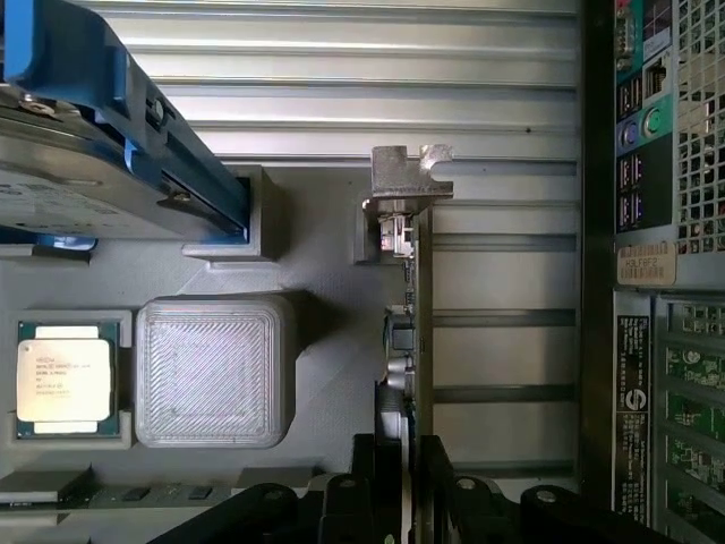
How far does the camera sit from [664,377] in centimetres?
21.3

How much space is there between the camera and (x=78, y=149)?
0.088m

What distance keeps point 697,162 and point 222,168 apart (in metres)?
0.176

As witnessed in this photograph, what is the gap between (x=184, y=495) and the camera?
0.664 feet

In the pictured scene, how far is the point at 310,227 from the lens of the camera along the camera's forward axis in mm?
225

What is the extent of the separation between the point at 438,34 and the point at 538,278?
14.0cm

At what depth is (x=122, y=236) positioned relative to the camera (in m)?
0.205

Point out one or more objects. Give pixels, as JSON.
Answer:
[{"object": "gpu", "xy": [416, 283]}]

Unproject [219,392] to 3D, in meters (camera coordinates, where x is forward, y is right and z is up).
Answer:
(0.082, -0.026, -0.021)

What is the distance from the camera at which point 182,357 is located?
8.1 cm

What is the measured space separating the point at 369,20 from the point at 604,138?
13.5 centimetres

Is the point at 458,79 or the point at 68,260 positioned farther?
the point at 458,79

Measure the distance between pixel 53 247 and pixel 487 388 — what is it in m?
0.219

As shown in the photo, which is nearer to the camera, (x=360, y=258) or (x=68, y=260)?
(x=360, y=258)

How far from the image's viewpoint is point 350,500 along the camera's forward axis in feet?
0.293

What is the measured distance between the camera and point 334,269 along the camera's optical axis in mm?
224

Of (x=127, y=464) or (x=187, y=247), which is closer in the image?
(x=187, y=247)

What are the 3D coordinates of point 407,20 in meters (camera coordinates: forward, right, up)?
(0.236, 0.024, 0.137)
